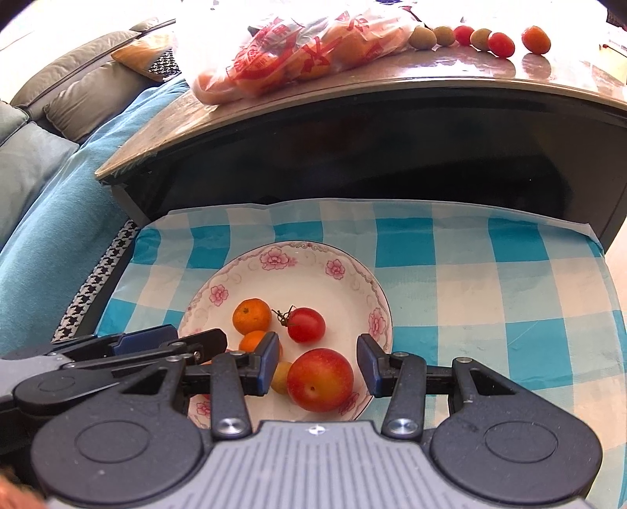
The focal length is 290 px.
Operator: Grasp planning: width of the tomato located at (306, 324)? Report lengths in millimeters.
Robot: 28mm
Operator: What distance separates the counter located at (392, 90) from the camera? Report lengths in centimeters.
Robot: 17.2cm
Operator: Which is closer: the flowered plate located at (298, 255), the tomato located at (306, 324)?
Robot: the tomato
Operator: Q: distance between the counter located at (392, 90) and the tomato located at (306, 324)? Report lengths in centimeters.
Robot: 18.5cm
